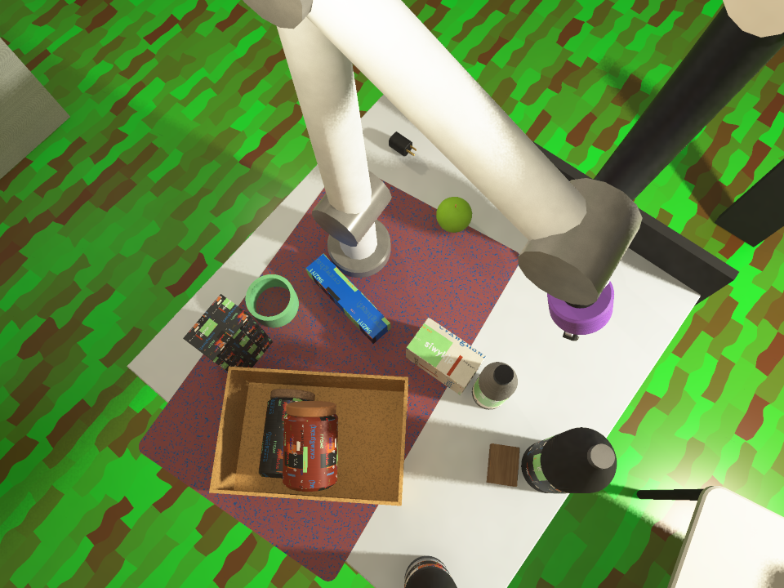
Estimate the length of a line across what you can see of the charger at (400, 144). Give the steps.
Physical span ≈ 6.1 cm
Edges: (390, 137), (414, 153)
Apparent span = √((414 - 390)² + (153 - 137)²) = 29 px
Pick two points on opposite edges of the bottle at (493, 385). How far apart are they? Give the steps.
Physical span ≈ 5.8 cm
Edges: (481, 373), (507, 399)
Apparent span = √((507 - 481)² + (399 - 373)²) = 37 px
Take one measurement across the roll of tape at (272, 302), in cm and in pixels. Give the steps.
Physical span ≈ 10.2 cm
Edges: (260, 277), (283, 324)
Apparent span = √((283 - 260)² + (324 - 277)²) = 52 px
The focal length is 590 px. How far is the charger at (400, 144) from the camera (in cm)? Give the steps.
Distance = focal length × physical span / apparent span = 590 × 6.1 / 29 = 124.1 cm
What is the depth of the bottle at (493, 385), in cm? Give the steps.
Distance = focal length × physical span / apparent span = 590 × 5.8 / 37 = 92.5 cm
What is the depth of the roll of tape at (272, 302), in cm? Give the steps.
Distance = focal length × physical span / apparent span = 590 × 10.2 / 52 = 115.7 cm
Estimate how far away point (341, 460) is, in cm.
103.8
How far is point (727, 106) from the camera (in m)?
2.305
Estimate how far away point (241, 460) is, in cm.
104.2
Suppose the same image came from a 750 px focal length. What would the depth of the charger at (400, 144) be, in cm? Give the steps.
Distance = focal length × physical span / apparent span = 750 × 6.1 / 29 = 157.8 cm
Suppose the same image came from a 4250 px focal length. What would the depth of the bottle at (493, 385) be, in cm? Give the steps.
Distance = focal length × physical span / apparent span = 4250 × 5.8 / 37 = 666.2 cm
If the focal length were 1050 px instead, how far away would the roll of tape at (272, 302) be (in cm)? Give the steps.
Distance = focal length × physical span / apparent span = 1050 × 10.2 / 52 = 206.0 cm
